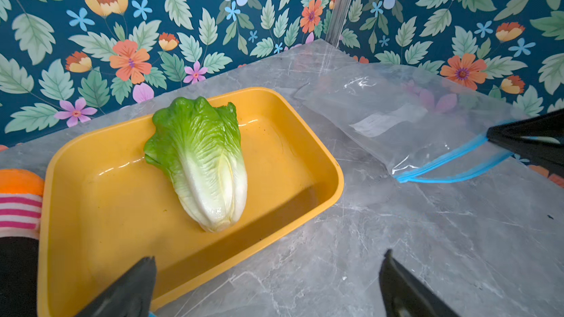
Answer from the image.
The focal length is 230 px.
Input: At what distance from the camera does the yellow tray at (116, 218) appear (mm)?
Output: 323
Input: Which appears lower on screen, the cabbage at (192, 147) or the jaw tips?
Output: the jaw tips
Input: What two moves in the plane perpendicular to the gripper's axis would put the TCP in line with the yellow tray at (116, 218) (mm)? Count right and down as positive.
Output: [-221, 151]
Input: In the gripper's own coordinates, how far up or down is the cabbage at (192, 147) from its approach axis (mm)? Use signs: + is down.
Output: 58
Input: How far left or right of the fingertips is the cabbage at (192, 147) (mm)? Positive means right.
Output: -105
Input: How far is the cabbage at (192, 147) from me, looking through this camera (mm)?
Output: 303
